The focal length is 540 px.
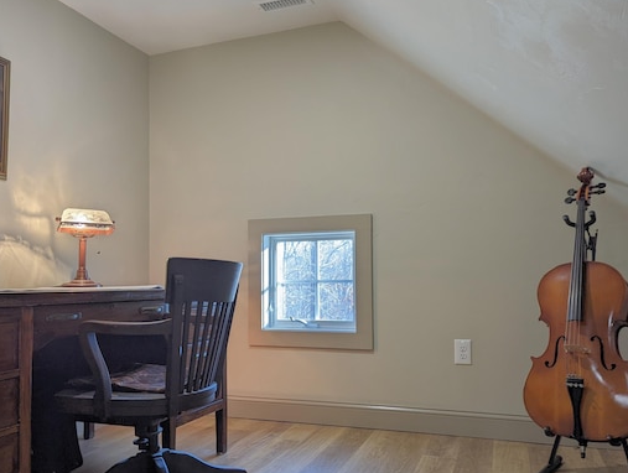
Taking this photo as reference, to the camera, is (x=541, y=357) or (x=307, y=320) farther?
(x=307, y=320)

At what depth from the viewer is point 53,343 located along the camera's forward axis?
2.27 meters

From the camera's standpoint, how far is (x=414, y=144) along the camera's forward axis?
9.48 ft

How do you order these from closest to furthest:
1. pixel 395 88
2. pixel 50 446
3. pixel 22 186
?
1. pixel 50 446
2. pixel 22 186
3. pixel 395 88

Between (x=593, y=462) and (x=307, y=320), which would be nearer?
(x=593, y=462)

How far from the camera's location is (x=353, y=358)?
288 centimetres

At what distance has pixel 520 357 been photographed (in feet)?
8.68

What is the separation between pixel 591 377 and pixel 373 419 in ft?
3.92

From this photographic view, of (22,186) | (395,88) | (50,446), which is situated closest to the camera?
(50,446)

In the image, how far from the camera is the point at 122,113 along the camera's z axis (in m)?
3.18

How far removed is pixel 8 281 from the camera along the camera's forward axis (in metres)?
2.38

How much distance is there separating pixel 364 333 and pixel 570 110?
1493mm

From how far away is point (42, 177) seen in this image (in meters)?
2.60

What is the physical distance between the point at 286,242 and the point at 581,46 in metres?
2.02

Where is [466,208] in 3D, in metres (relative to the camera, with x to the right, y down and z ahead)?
(0.77, -0.14, 2.79)

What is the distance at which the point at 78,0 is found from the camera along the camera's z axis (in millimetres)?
2769

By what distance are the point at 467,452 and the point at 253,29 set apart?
2500 mm

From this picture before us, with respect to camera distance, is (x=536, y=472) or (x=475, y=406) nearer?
(x=536, y=472)

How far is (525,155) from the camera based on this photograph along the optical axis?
271cm

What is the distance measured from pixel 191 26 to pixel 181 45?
26cm

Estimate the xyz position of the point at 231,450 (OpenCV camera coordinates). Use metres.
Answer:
(-0.38, 0.98, 2.44)

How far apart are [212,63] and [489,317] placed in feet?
7.08

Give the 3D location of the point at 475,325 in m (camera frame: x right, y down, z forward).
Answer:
(0.80, 0.44, 2.73)
